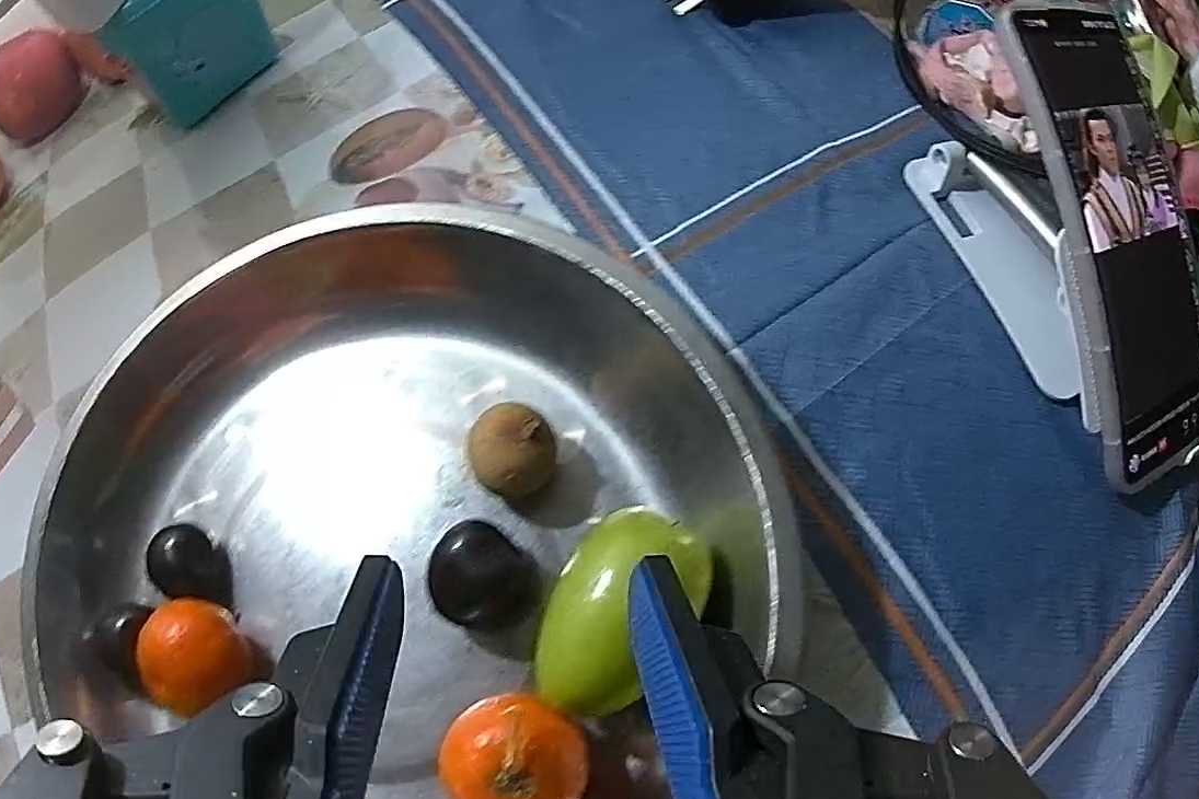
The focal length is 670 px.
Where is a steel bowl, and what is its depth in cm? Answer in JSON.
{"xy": [297, 403], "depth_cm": 22.2}
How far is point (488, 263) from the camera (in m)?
0.204
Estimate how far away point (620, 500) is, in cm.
19.2
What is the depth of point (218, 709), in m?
0.073
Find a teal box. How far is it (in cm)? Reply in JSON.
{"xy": [194, 32], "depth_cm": 26.1}
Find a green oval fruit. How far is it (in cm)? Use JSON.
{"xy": [583, 670], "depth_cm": 14.7}
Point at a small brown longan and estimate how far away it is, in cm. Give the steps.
Location: (510, 447)
Edge pixels: (512, 402), (512, 498)
Apparent size = 498 - 402 = 96 px
Physical size ≈ 2.7 cm
Depth = focal length * physical size / apparent size = 670 * 2.7 / 96 = 18.8 cm
